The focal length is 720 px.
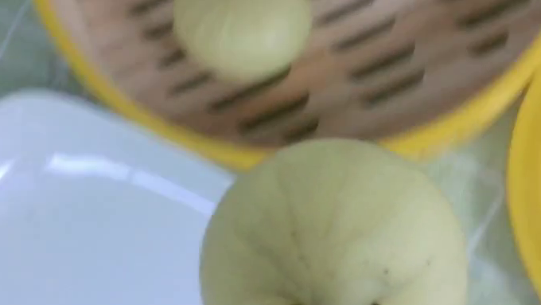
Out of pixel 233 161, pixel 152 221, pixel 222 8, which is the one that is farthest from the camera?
pixel 152 221

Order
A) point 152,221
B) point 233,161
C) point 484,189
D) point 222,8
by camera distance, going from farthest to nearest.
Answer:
point 152,221 > point 484,189 > point 222,8 > point 233,161

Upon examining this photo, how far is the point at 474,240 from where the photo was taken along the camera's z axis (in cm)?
31.4

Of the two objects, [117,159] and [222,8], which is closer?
[222,8]

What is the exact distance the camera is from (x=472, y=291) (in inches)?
12.30

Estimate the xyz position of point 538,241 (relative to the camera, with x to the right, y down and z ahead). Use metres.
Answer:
(0.110, 0.037, 0.292)

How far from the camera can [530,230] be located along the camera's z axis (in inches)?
11.55

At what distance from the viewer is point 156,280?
334 mm

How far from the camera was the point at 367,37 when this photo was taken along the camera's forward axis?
29.4 centimetres

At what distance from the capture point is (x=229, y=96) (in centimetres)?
29.7

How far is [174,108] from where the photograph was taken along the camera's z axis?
29.1 centimetres

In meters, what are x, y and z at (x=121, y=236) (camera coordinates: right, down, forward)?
(-0.069, 0.039, 0.338)

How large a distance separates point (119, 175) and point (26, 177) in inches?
1.80

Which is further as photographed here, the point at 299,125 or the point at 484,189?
the point at 484,189

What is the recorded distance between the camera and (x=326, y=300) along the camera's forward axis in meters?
0.105

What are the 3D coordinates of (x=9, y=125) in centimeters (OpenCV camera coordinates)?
(-12.0, -1.2, 34.0)

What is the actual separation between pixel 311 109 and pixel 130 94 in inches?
2.85

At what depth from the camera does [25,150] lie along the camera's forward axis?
1.136ft

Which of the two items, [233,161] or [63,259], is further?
[63,259]

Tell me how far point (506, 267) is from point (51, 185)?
212 millimetres

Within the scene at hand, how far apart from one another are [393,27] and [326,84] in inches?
1.40

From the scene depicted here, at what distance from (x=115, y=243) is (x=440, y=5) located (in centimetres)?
18.0
